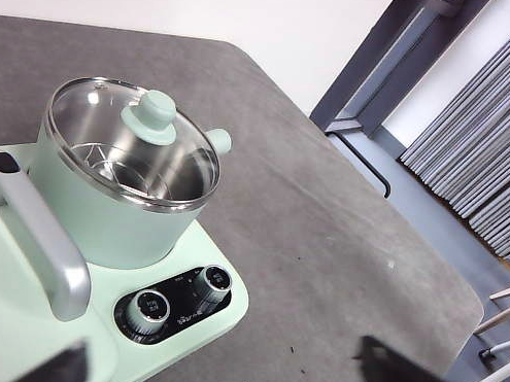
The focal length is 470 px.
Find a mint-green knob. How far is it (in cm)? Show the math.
Location: (149, 118)
Edges: (139, 102), (175, 138)
Span in the image = √((175 - 139)² + (138 - 102)²) = 51 px
Actual span ≈ 4.2 cm
Depth = focal length · actual span / span in the image = 470 · 4.2 / 51 = 38.7 cm
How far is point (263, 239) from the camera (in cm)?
65.7
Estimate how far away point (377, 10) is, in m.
1.442
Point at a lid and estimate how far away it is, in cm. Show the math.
Location: (122, 134)
Edges: (46, 113), (219, 173)
Span in the image = √((219 - 46)² + (173 - 113)²) = 183 px
Actual span ≈ 15.4 cm
Depth = focal length · actual span / span in the image = 470 · 15.4 / 183 = 39.6 cm
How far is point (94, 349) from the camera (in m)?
0.323
